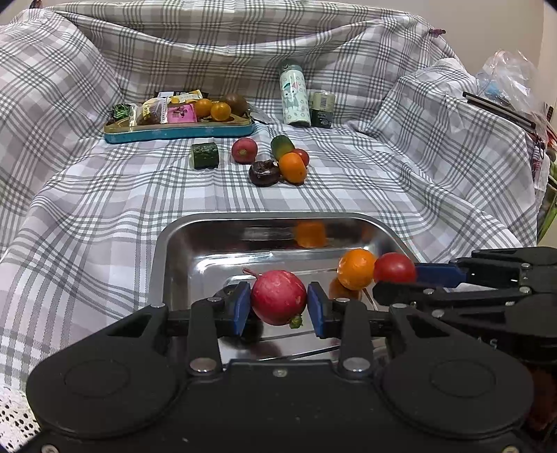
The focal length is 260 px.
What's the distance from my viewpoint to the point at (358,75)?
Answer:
58.1cm
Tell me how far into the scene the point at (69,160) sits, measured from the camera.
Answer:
32.6cm
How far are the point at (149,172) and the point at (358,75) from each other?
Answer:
56.7cm
